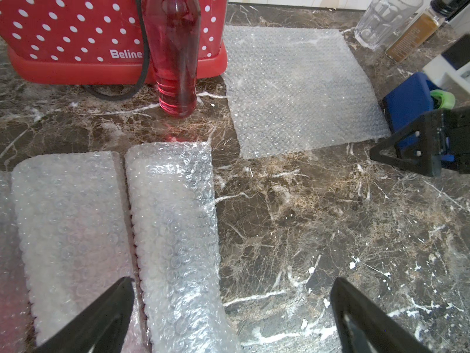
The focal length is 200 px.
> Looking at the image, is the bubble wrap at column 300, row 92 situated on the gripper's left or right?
Right
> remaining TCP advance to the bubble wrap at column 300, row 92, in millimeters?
324 millimeters
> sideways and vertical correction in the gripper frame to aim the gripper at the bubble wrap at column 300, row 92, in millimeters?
124 millimeters right, 53 millimeters up
